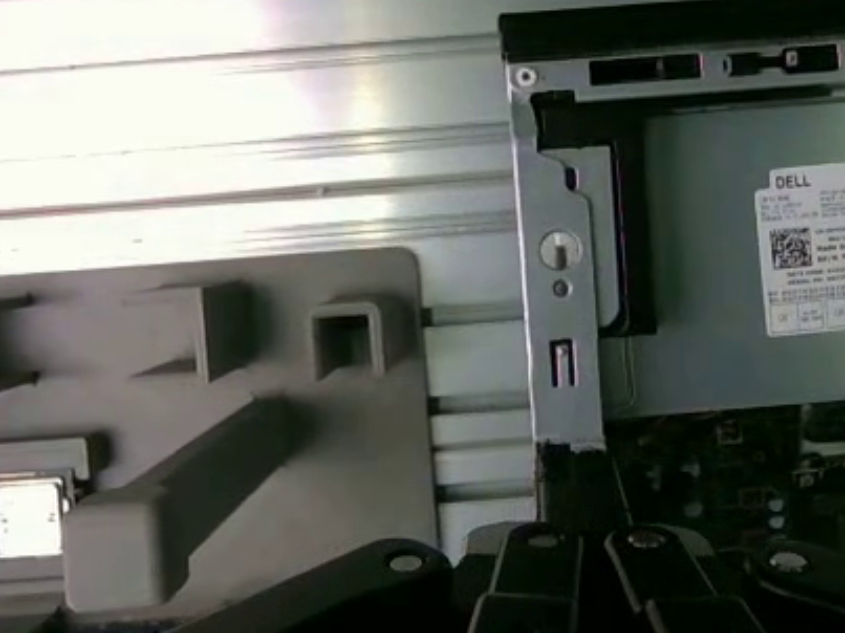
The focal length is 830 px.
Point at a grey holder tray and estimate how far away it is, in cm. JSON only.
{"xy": [294, 539], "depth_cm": 36.4}
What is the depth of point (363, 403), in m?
0.365
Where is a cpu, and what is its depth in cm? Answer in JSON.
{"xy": [28, 514], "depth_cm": 35.1}
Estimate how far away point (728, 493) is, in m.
0.351
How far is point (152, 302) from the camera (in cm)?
32.8
